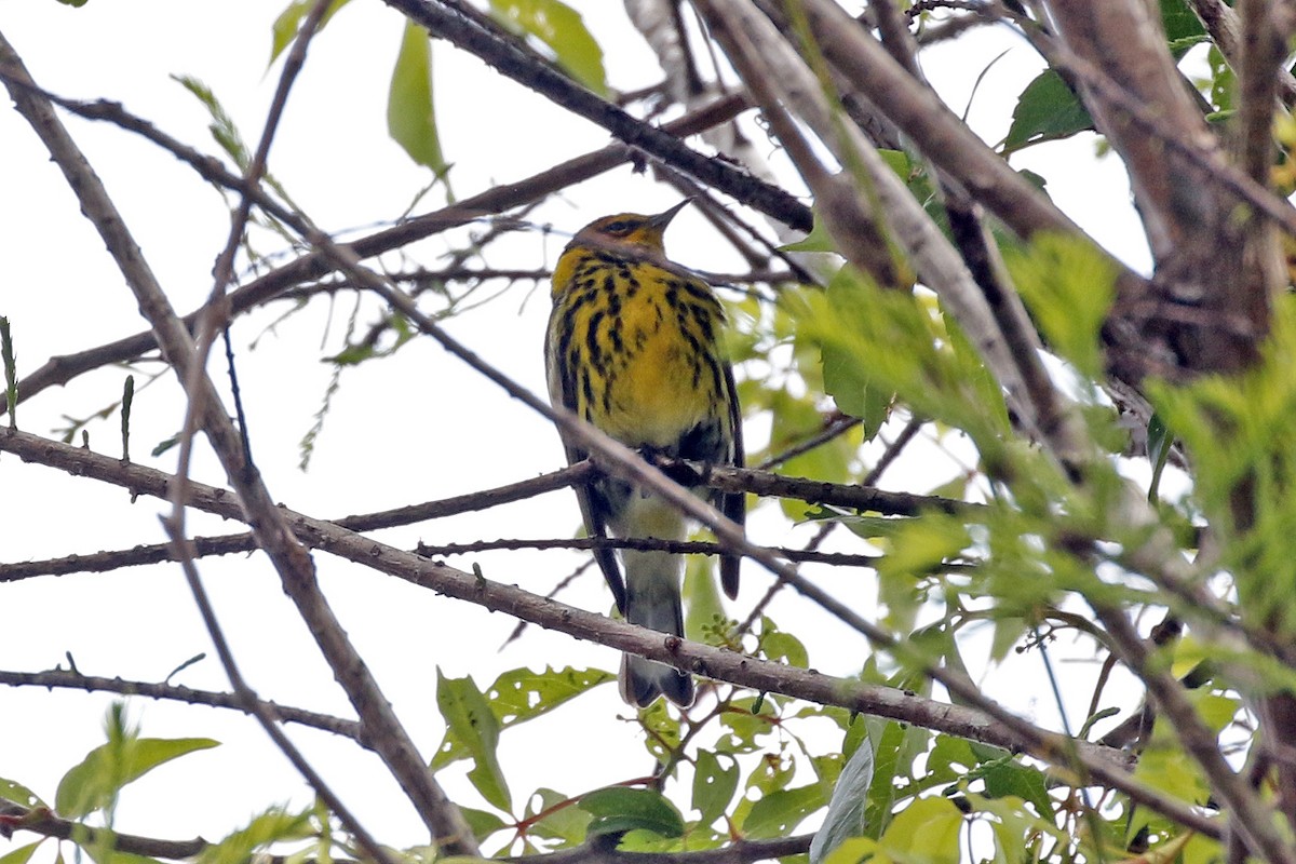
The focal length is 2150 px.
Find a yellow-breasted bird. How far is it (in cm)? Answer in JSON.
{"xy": [642, 406], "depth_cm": 51.1}
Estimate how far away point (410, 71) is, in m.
0.330
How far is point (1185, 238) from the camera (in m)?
0.256
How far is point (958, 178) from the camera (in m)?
0.257
